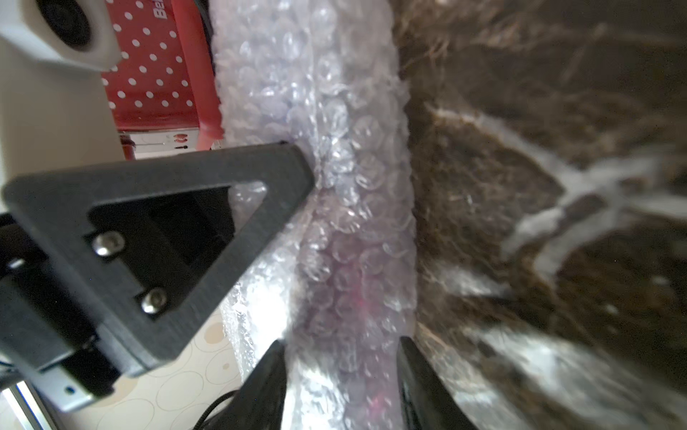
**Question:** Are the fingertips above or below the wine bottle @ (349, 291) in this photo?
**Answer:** below

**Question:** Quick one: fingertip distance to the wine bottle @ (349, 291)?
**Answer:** 2.8 cm

